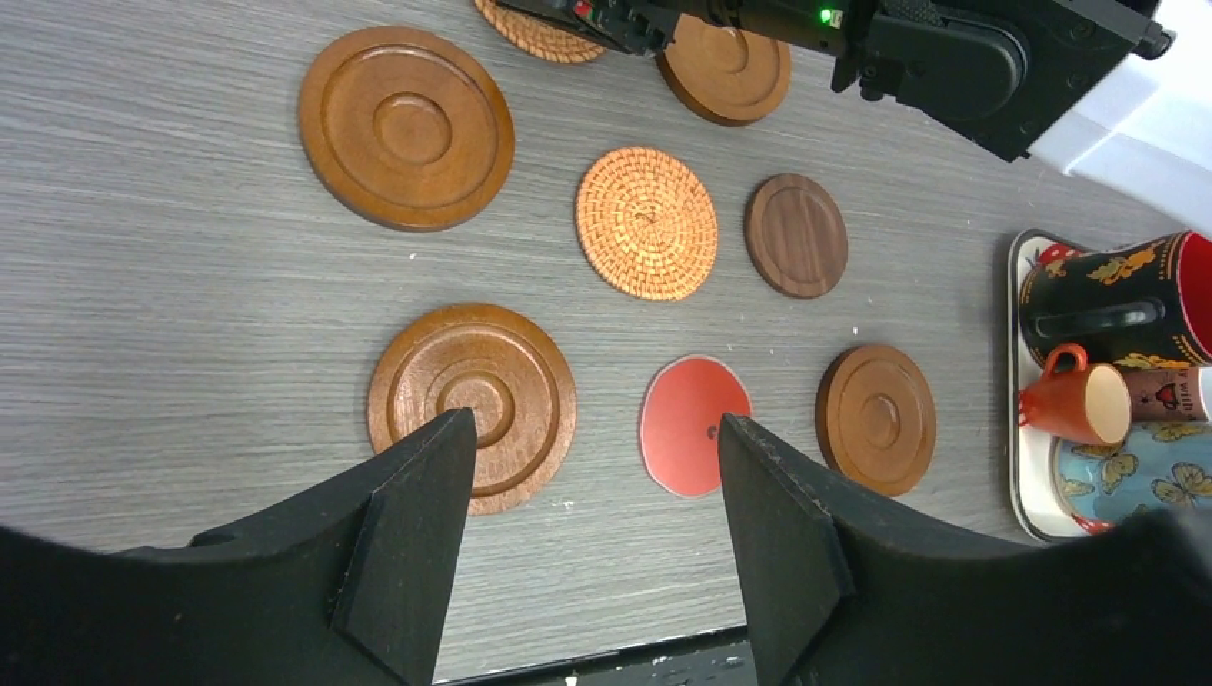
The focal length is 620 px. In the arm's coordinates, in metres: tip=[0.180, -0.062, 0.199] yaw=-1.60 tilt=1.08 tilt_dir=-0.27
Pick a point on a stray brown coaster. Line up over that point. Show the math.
Stray brown coaster: at (645, 213)
Spot straight below the gripper: (445, 431)
Offset right in the image ~ 0.115 m
Offset up in the image ~ 0.133 m
Image right, in the arm's axes = (cos(yaw), sin(yaw)) = (cos(-1.60), sin(-1.60)) = (-0.029, -1.000)
Image up, in the arm's axes = (-sin(yaw), cos(yaw)) = (1.000, -0.029)
Move = offset right * image right + offset up * image up = 0.115 * (-0.029, -1.000) + 0.133 * (1.000, -0.029) = (0.130, -0.119) m
Goal = tip + move = (0.180, -0.062) + (0.130, -0.119) = (0.310, -0.181) m
Length of the move = sqrt(0.130**2 + (-0.119)**2) = 0.176 m
Lined up before the move (within 0.02 m)? 0.176 >= 0.02, so no
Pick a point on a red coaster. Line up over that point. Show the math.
Red coaster: at (696, 392)
Spot straight below the gripper: (445, 431)
Offset right in the image ~ 0.153 m
Offset up in the image ~ 0.024 m
Image right, in the arm's axes = (cos(yaw), sin(yaw)) = (cos(-1.60), sin(-1.60)) = (-0.029, -1.000)
Image up, in the arm's axes = (-sin(yaw), cos(yaw)) = (1.000, -0.029)
Move = offset right * image right + offset up * image up = 0.153 * (-0.029, -1.000) + 0.024 * (1.000, -0.029) = (0.020, -0.154) m
Goal = tip + move = (0.180, -0.062) + (0.020, -0.154) = (0.200, -0.216) m
Length of the move = sqrt(0.020**2 + (-0.154)**2) = 0.155 m
Lined up before the move (within 0.02 m)? 0.155 >= 0.02, so no
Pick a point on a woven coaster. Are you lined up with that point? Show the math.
Woven coaster: at (540, 39)
Spot straight below the gripper: (445, 431)
Offset right in the image ~ 0.044 m
Offset up in the image ~ 0.231 m
Image right, in the arm's axes = (cos(yaw), sin(yaw)) = (cos(-1.60), sin(-1.60)) = (-0.029, -1.000)
Image up, in the arm's axes = (-sin(yaw), cos(yaw)) = (1.000, -0.029)
Move = offset right * image right + offset up * image up = 0.044 * (-0.029, -1.000) + 0.231 * (1.000, -0.029) = (0.230, -0.051) m
Goal = tip + move = (0.180, -0.062) + (0.230, -0.051) = (0.410, -0.113) m
Length of the move = sqrt(0.230**2 + (-0.051)**2) = 0.236 m
Lined up (within 0.02 m)? 0.236 >= 0.02, so no
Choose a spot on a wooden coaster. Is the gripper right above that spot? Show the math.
Wooden coaster: at (406, 125)
Spot straight below the gripper: (445, 431)
Offset right in the image ~ -0.029 m
Offset up in the image ~ 0.159 m
Image right, in the arm's axes = (cos(yaw), sin(yaw)) = (cos(-1.60), sin(-1.60)) = (-0.029, -1.000)
Image up, in the arm's axes = (-sin(yaw), cos(yaw)) = (1.000, -0.029)
Move = offset right * image right + offset up * image up = -0.029 * (-0.029, -1.000) + 0.159 * (1.000, -0.029) = (0.160, 0.024) m
Goal = tip + move = (0.180, -0.062) + (0.160, 0.024) = (0.340, -0.038) m
Length of the move = sqrt(0.160**2 + 0.024**2) = 0.162 m
Lined up (within 0.02 m)? 0.162 >= 0.02, so no
